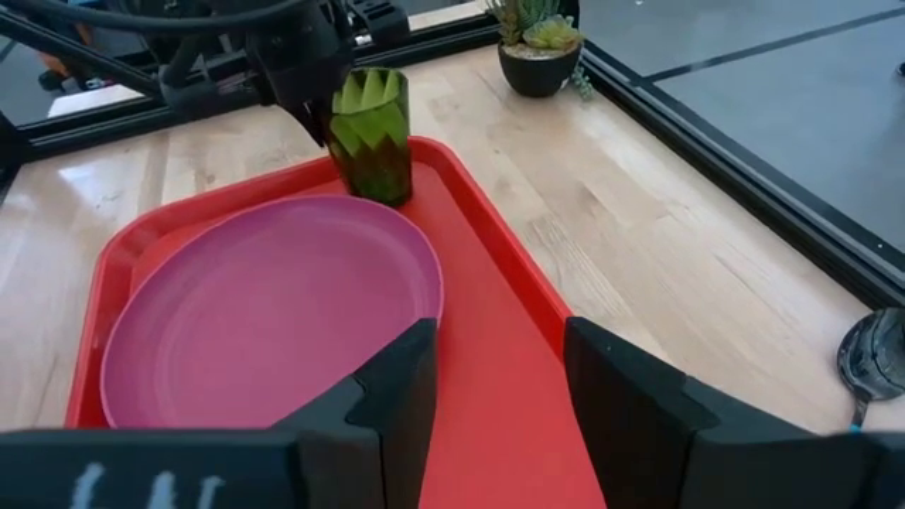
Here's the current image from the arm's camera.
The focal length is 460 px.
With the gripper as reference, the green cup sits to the left.
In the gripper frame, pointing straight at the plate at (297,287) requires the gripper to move down.
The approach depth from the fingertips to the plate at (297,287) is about 26.1 centimetres.
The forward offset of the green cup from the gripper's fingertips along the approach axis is 29.7 centimetres.
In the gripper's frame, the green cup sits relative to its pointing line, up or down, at 3.5 centimetres up.
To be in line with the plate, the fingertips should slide 14.5 centimetres left.
